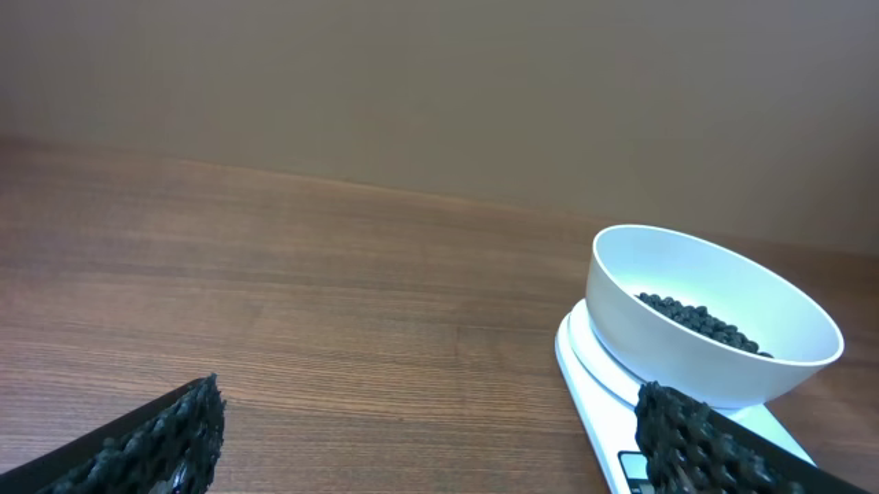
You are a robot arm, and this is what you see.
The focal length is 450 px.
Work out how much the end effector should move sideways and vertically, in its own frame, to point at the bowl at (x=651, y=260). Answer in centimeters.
Right by 18.6 centimeters, then down by 10.9 centimeters.
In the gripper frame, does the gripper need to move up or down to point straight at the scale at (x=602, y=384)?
Down.
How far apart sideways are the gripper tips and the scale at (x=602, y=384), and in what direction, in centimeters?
Right by 11.5 centimeters.
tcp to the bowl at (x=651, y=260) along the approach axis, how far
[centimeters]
~27.7 centimeters.
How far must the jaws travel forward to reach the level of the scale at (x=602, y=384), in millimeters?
~171 millimeters.
